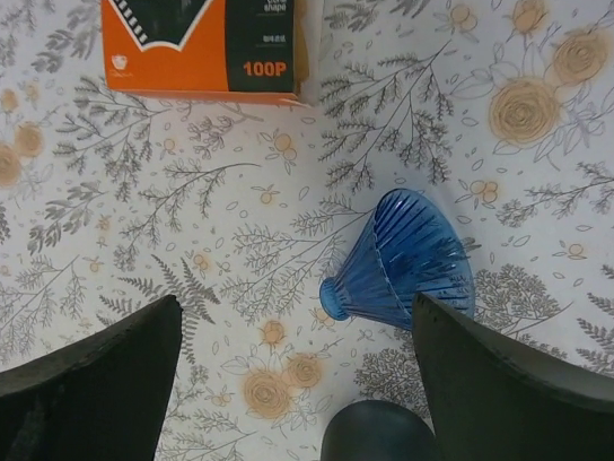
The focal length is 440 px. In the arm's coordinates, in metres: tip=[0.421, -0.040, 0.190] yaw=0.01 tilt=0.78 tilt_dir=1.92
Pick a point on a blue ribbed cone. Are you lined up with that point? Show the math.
Blue ribbed cone: at (409, 253)
Where the gripper would land, going straight down: (373, 242)
Gap right in the image ≈ 0.025 m
Gap up in the image ≈ -0.006 m
Image right, in the arm's axes = (cos(yaw), sin(yaw)) = (cos(0.01), sin(0.01)) = (1.000, 0.010)
Image up, in the arm's axes = (-sin(yaw), cos(yaw)) = (-0.010, 1.000)
Move = gap right · image right + gap up · image up = 0.025 · (1.000, 0.010) + (-0.006) · (-0.010, 1.000) = (0.025, -0.006) m
New position = tip + move = (0.421, -0.040) + (0.025, -0.006) = (0.446, -0.046) m
Distance to move = √(0.025² + (-0.006)²) = 0.026 m
Lined up (within 0.02 m)? 0.026 ≥ 0.02, so no
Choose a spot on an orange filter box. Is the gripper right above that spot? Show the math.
Orange filter box: at (205, 36)
Where the gripper would land, going straight down: (373, 242)
Gap right in the image ≈ -0.089 m
Gap up in the image ≈ 0.127 m
Image right, in the arm's axes = (cos(yaw), sin(yaw)) = (cos(0.01), sin(0.01)) = (1.000, 0.010)
Image up, in the arm's axes = (-sin(yaw), cos(yaw)) = (-0.010, 1.000)
Move = gap right · image right + gap up · image up = -0.089 · (1.000, 0.010) + 0.127 · (-0.010, 1.000) = (-0.090, 0.126) m
New position = tip + move = (0.421, -0.040) + (-0.090, 0.126) = (0.331, 0.086) m
Distance to move = √((-0.090)² + 0.126²) = 0.155 m
Lined up (within 0.02 m)? 0.155 ≥ 0.02, so no
